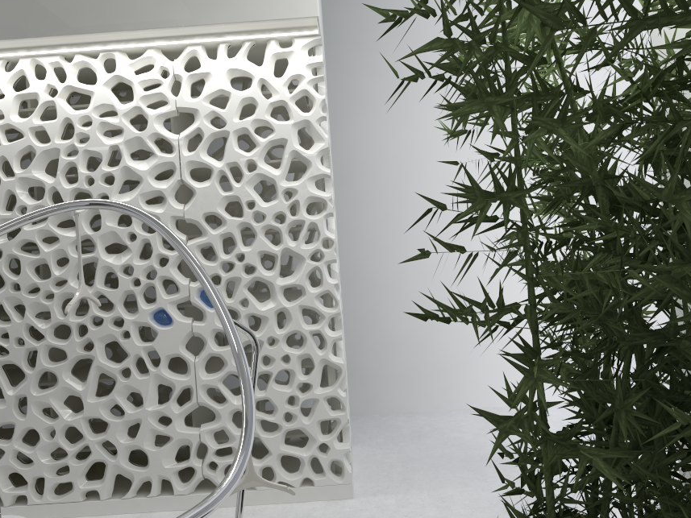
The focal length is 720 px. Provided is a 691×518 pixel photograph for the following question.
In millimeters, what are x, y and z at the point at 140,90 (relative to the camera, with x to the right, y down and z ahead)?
(-1378, -1134, 4783)

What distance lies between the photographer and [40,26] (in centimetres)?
435

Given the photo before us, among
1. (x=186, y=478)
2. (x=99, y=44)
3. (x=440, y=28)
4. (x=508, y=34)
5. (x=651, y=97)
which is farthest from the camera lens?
(x=440, y=28)

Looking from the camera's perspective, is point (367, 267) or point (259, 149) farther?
point (367, 267)

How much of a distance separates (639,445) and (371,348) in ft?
16.0

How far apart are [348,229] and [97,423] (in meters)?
2.89

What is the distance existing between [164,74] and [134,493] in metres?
3.08

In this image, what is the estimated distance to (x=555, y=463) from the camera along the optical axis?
6.87ft

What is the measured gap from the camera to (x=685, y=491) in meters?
1.75

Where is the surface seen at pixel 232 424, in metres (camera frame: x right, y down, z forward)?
(-0.76, 1.12, 4.85)

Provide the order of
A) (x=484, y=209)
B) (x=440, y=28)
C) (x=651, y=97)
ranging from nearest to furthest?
1. (x=484, y=209)
2. (x=651, y=97)
3. (x=440, y=28)

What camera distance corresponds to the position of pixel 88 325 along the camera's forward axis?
4796 mm

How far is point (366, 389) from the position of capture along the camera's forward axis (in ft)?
23.2

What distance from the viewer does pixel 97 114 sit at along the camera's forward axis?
4.80 meters

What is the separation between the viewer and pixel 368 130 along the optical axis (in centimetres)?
702

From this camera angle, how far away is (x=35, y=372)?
189 inches

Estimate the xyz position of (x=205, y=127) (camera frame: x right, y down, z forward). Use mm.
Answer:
(-939, -879, 4763)

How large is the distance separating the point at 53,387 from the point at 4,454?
1.83 feet

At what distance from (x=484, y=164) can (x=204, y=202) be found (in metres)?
3.27

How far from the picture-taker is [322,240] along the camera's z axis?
4.81 meters

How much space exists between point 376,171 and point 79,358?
11.2ft

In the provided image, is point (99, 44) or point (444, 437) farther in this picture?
point (444, 437)

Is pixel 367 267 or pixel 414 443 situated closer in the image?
pixel 414 443
